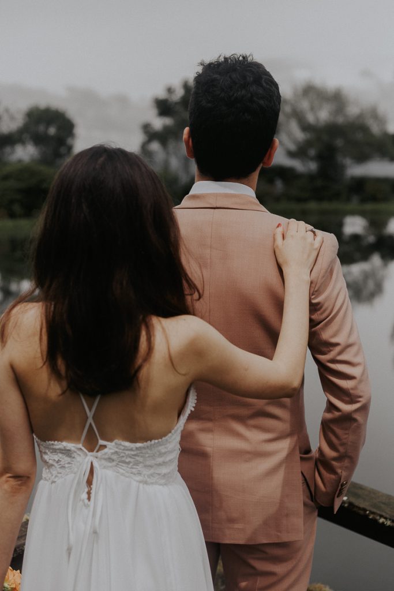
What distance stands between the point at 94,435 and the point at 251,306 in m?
0.49

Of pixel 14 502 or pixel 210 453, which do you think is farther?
pixel 210 453

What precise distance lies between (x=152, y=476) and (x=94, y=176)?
620 mm

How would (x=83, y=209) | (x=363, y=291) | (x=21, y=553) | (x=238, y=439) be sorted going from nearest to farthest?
(x=83, y=209)
(x=238, y=439)
(x=21, y=553)
(x=363, y=291)

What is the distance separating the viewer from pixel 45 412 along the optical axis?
122cm

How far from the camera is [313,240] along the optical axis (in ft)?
4.97

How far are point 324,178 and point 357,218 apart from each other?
574cm

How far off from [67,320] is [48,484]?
1.33 ft

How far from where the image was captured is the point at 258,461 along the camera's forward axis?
154 centimetres

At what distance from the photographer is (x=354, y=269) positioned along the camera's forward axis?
2561 centimetres

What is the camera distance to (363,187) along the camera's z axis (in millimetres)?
50219

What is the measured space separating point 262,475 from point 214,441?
0.47 feet

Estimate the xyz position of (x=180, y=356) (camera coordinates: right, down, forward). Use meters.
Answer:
(-0.03, 0.11, 1.16)

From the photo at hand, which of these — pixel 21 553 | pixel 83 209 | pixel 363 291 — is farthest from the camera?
pixel 363 291

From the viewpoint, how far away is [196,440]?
157 cm

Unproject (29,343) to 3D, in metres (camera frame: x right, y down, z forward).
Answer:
(-0.31, 0.09, 1.17)

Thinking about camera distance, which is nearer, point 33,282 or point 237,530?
point 33,282

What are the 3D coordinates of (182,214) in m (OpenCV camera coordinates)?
(-0.04, -0.20, 1.59)

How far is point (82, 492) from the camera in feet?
4.17

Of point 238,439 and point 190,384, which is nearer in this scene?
point 190,384

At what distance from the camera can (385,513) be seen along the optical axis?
190 centimetres

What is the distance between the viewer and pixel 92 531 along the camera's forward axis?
1.26 meters

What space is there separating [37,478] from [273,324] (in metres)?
4.70
